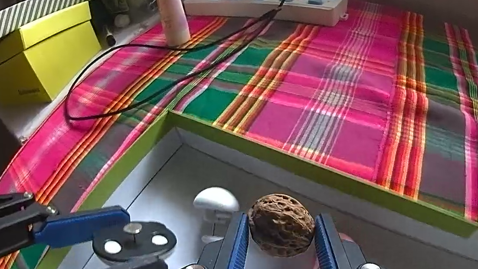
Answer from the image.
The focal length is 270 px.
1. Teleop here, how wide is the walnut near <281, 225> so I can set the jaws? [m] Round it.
0.03 metres
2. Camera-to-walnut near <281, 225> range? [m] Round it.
0.11 metres
